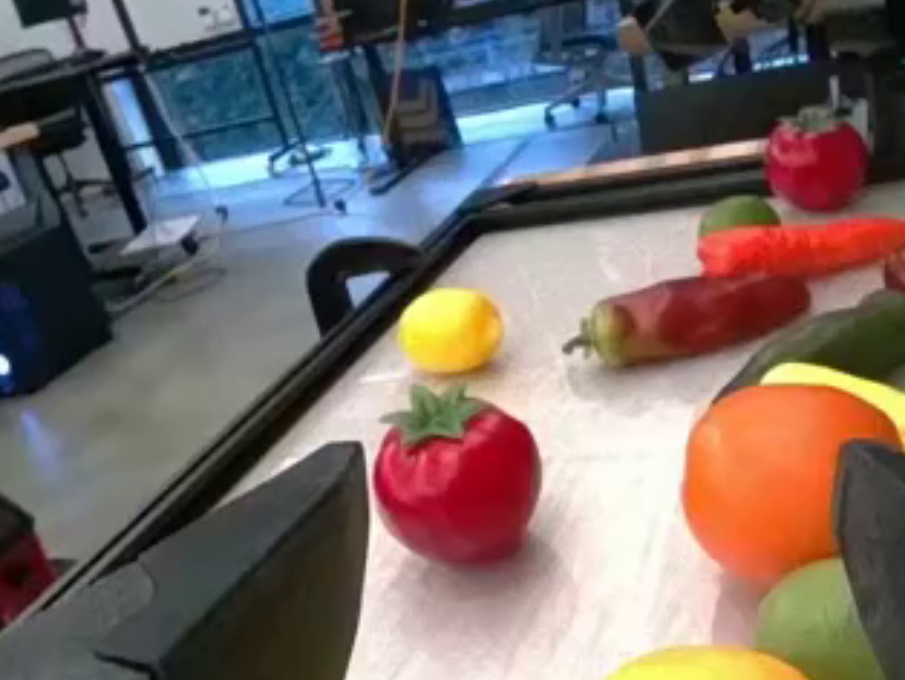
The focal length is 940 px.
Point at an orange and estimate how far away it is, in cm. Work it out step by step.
Location: (770, 433)
Opposite edges: (721, 563), (825, 390)
Size in pixels = √((825 - 721)² + (563 - 390)²) = 202 px
Physical size ≈ 6.7 cm
Depth = focal length × physical size / size in pixels = 940 × 6.7 / 202 = 31.2 cm
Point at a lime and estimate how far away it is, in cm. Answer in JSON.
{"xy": [745, 211], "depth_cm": 61.9}
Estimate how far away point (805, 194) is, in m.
0.657
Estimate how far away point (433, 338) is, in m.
0.543
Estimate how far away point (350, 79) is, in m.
4.920
